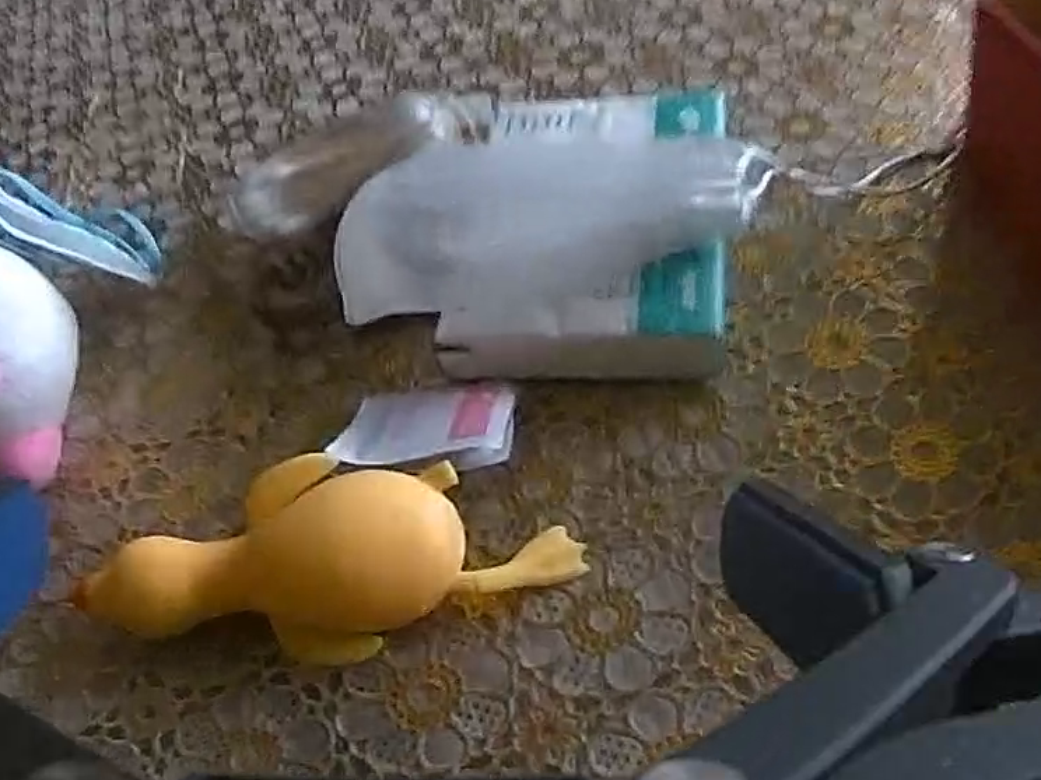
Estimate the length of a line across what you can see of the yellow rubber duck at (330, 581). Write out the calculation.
True span ≈ 5.6 cm
Edge pixels: (284, 461), (361, 660)
Apparent span = √((361 − 284)² + (660 − 461)²) = 213 px
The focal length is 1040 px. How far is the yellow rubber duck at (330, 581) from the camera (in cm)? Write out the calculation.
Distance from the camera = focal length × true span / apparent span = 1040 × 5.6 / 213 = 27.3 cm
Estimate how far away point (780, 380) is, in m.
0.28
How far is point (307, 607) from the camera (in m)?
0.25
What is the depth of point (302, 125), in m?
0.44
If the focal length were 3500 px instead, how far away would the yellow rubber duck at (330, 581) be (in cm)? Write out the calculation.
Distance from the camera = focal length × true span / apparent span = 3500 × 5.6 / 213 = 92.0 cm
